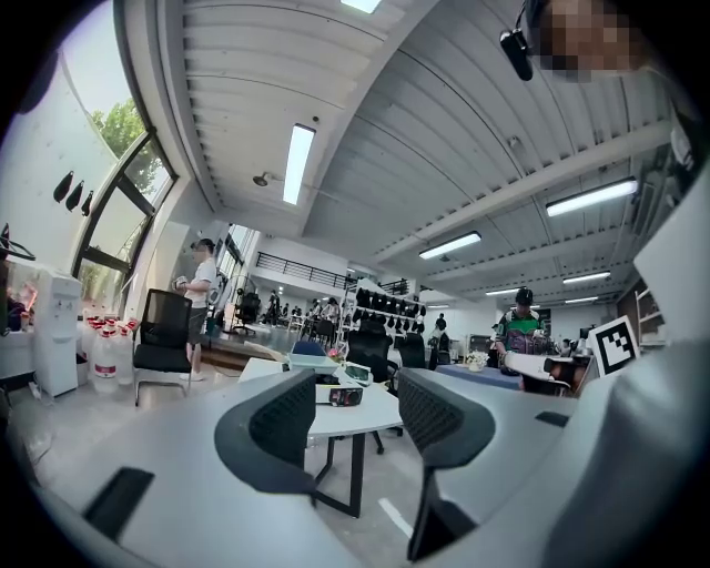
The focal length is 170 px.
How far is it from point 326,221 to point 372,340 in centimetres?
245.7

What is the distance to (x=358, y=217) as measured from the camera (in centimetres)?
291.2

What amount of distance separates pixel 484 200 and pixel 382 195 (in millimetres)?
1441

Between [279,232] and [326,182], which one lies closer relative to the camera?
[326,182]

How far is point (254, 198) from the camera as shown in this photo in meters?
2.657

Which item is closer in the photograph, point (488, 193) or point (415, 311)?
point (488, 193)

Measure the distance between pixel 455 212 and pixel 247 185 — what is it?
3431mm

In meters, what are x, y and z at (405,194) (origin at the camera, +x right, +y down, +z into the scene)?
(0.689, -1.309, 2.169)

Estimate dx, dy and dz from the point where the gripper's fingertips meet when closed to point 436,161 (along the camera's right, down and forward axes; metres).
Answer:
(0.889, -1.468, 1.422)

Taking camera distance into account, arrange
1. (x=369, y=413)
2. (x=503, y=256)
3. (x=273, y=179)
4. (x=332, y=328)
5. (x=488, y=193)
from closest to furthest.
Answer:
(x=369, y=413)
(x=488, y=193)
(x=273, y=179)
(x=503, y=256)
(x=332, y=328)

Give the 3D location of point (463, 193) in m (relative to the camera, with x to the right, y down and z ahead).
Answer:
(1.420, -1.245, 1.859)

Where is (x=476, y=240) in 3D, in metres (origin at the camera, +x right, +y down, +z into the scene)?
(1.795, -0.695, 2.166)

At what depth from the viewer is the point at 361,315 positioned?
3.352 meters

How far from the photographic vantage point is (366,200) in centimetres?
243.5

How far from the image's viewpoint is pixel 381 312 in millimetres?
3569

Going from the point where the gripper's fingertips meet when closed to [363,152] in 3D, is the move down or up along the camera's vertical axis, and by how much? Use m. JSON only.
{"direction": "up", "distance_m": 1.594}

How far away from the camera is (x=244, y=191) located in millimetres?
2472

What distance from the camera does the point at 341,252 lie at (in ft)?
13.137

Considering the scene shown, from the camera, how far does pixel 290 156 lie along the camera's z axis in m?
1.397

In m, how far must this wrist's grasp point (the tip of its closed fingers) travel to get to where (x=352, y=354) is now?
1.696

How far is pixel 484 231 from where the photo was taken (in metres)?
2.450

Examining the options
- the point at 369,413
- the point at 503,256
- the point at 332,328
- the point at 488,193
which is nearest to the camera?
the point at 369,413

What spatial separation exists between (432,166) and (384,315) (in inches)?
113.09

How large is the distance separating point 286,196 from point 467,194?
245.1 centimetres

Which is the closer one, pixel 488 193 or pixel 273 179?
pixel 488 193

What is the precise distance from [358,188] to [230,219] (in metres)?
2.887

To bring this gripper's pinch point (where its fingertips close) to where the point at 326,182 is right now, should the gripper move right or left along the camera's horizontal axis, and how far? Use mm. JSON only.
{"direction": "left", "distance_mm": 448}
